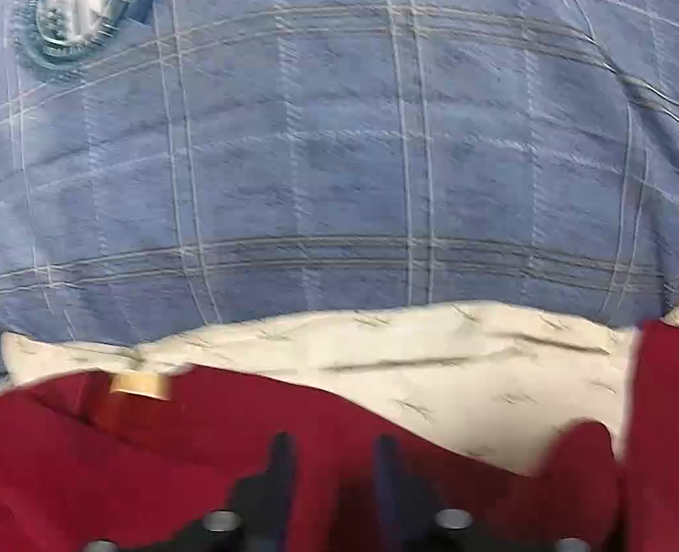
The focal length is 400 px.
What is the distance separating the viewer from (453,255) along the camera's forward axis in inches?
11.49

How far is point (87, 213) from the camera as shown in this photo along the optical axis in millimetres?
291

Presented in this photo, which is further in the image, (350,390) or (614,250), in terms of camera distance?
(614,250)

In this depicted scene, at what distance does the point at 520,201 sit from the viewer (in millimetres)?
270

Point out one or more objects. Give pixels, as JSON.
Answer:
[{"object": "small tan label", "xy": [140, 385]}, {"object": "red garment", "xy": [89, 512]}]

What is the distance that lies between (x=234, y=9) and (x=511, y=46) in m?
0.195

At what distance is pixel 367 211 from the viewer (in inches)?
11.21

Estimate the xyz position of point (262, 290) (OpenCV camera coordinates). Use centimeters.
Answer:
(-6.0, 1.1, 31.0)

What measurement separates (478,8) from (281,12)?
0.447ft

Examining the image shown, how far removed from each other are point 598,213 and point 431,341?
6.74 inches

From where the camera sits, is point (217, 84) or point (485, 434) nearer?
point (485, 434)

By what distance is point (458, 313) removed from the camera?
26.1cm

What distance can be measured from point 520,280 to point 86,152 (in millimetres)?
367

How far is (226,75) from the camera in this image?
25.6 centimetres

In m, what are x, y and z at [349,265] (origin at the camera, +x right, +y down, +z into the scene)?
(0.007, -0.008, 0.301)

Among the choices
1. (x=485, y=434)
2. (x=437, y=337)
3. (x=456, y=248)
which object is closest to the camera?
(x=485, y=434)

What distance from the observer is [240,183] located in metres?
0.283

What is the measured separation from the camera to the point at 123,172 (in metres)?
0.281
